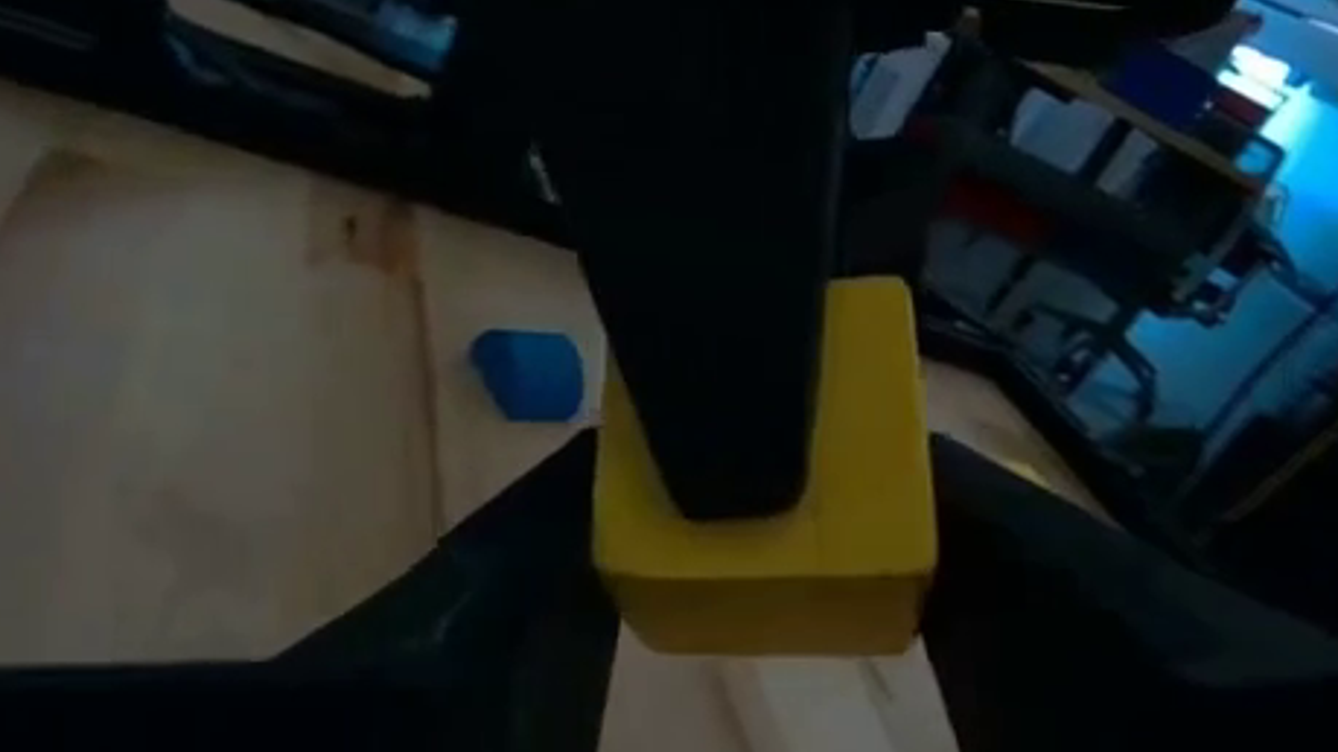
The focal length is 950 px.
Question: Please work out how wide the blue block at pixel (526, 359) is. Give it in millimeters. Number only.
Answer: 36

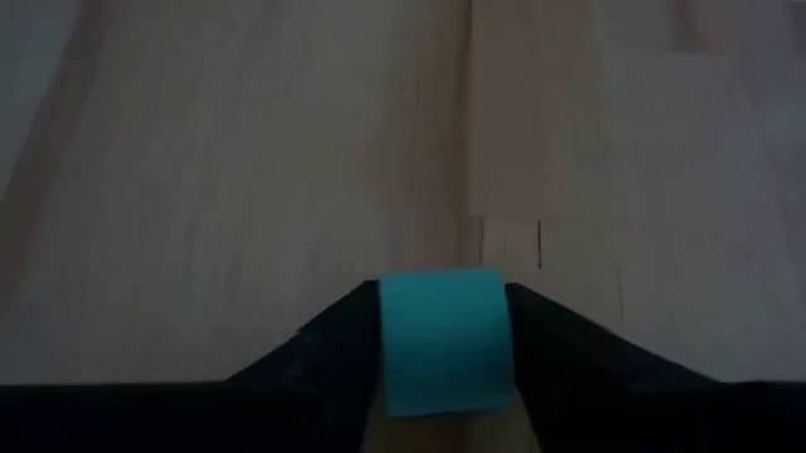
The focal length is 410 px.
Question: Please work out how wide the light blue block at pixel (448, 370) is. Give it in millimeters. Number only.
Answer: 28

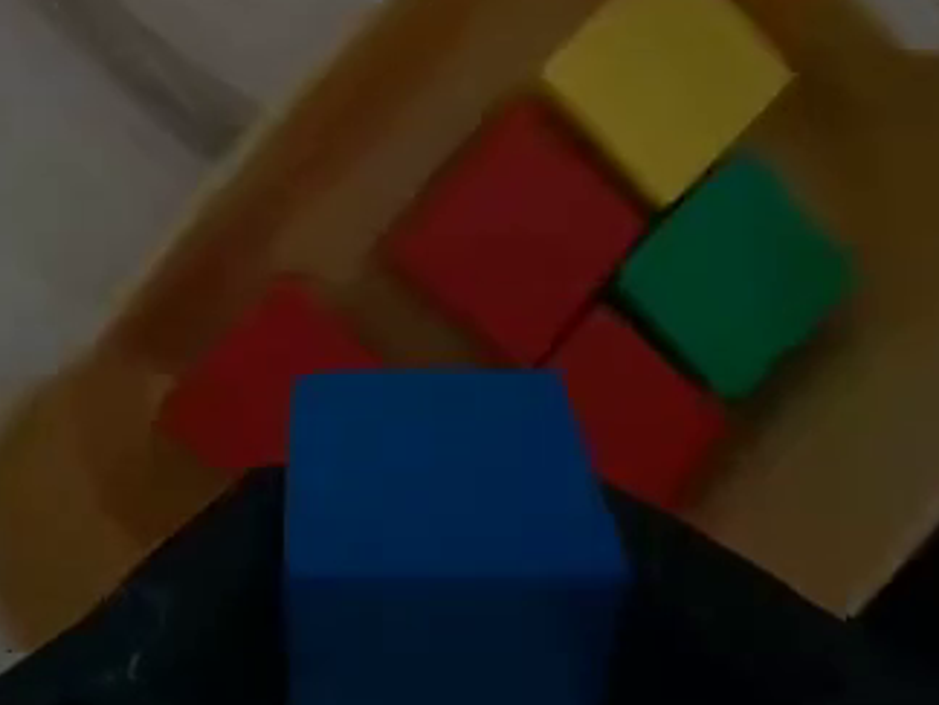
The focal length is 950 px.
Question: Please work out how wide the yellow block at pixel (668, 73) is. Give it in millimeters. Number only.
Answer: 29

